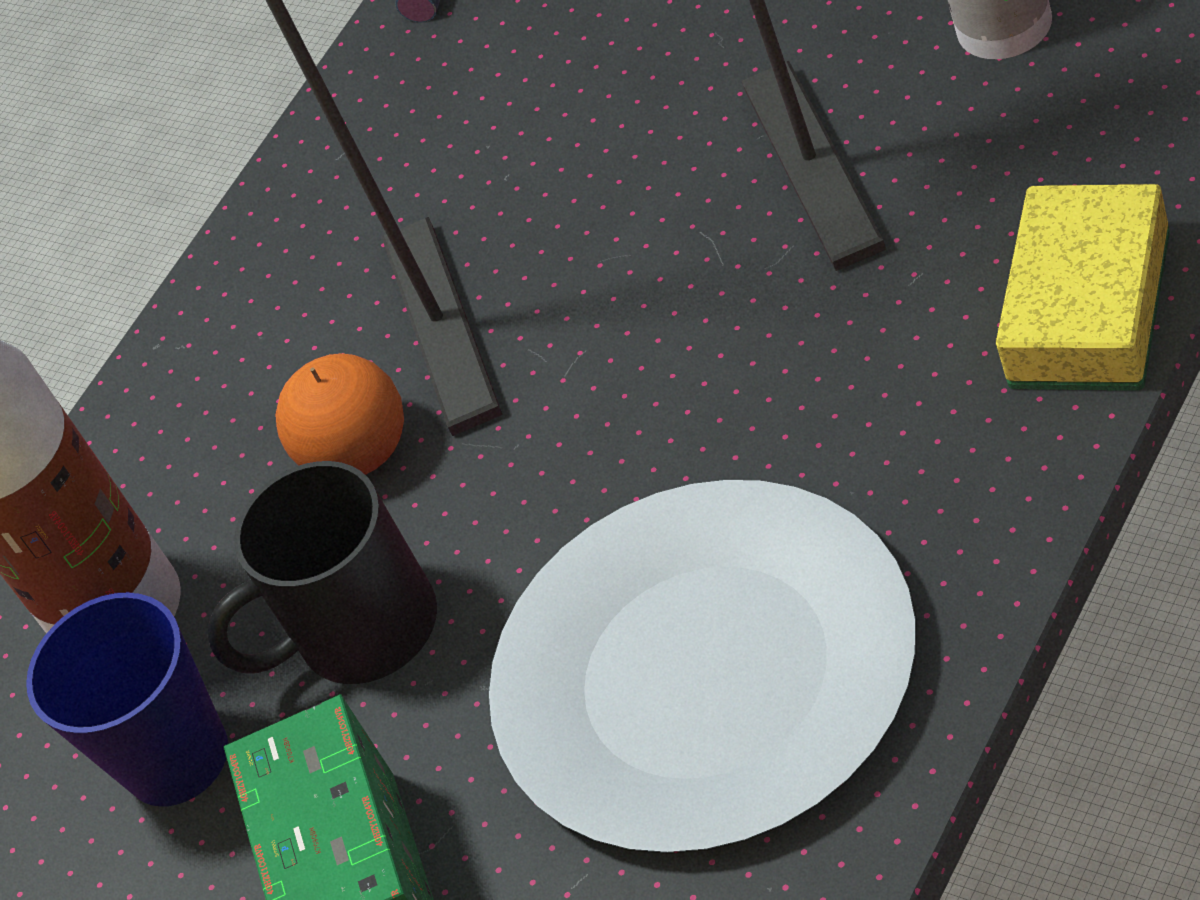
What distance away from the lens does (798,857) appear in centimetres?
135.3

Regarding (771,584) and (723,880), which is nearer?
(723,880)

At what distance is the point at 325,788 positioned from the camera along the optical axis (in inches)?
53.54

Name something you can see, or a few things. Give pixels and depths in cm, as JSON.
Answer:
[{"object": "plate", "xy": [702, 665], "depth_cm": 143.1}, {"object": "cup", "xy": [113, 680], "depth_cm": 148.3}]

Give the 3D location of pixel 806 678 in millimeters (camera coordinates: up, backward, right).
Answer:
(-112, -1408, 101)

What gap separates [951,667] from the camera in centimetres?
139.3

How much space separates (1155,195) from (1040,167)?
10.0 centimetres

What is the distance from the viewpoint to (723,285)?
5.208 feet

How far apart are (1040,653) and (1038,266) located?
8.42 inches

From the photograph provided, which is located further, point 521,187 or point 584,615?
point 521,187

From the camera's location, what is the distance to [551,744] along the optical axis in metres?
1.419

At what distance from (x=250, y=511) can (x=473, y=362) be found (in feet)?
0.601

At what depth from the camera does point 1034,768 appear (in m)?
2.395

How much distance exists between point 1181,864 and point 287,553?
105.6cm

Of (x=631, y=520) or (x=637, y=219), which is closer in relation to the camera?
(x=631, y=520)

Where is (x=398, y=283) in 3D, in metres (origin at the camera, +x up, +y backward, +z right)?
(0.095, -1.646, -0.115)

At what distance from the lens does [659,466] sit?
59.92 inches

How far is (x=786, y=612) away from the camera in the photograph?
4.710 ft
